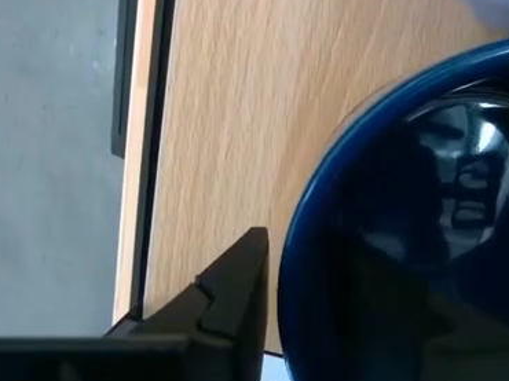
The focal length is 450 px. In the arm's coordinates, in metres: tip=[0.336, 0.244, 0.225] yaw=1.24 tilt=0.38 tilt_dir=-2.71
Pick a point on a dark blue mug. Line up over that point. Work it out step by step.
Dark blue mug: at (461, 208)
Spot straight below the gripper: (300, 249)
Offset right in the picture ≈ 0.044 m
Offset up in the picture ≈ 0.005 m
Picture right, in the arm's axes = (cos(yaw), sin(yaw)) = (cos(1.24), sin(1.24)) = (0.325, 0.946)
Picture up, in the arm's axes = (-sin(yaw), cos(yaw)) = (-0.946, 0.325)
Move = offset right × picture right + offset up × picture up = 0.044 × (0.325, 0.946) + 0.005 × (-0.946, 0.325) = (0.010, 0.043) m
New position = tip + move = (0.336, 0.244) + (0.010, 0.043) = (0.346, 0.287) m
Distance to move = √(0.010² + 0.043²) = 0.044 m
Lined up already (within 0.02 m)? 0.044 ≥ 0.02, so no
